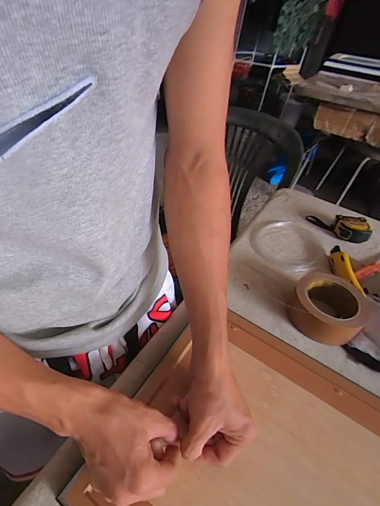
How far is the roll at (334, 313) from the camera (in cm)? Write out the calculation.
Opposite edges: (295, 289), (368, 321)
Physical span ≈ 13.1 cm
Span in pixels = sqrt((368 - 295)^2 + (321 - 289)^2) = 80 px
Focal length ≈ 280 px
Depth = focal length * physical span / span in pixels = 280 * 13.1 / 80 = 45.9 cm
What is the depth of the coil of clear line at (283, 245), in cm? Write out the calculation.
Opposite edges: (255, 228), (323, 268)
Physical span ≈ 17.1 cm
Span in pixels = sqrt((323 - 255)^2 + (268 - 228)^2) = 79 px
Depth = focal length * physical span / span in pixels = 280 * 17.1 / 79 = 60.6 cm
